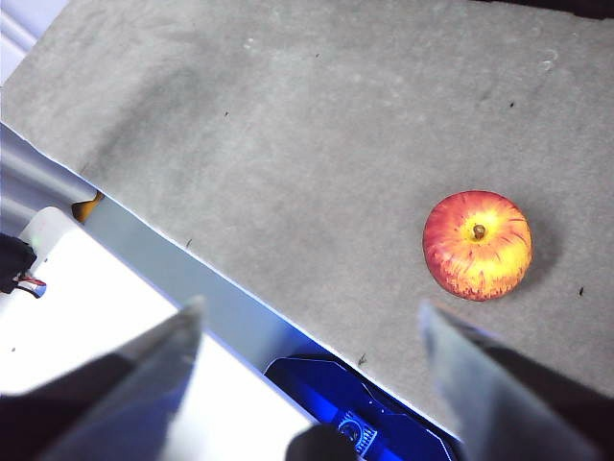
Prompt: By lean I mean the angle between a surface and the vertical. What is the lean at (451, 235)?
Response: 77°.

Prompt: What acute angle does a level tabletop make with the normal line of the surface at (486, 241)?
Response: 72°.

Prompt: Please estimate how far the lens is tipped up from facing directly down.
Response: 33°.

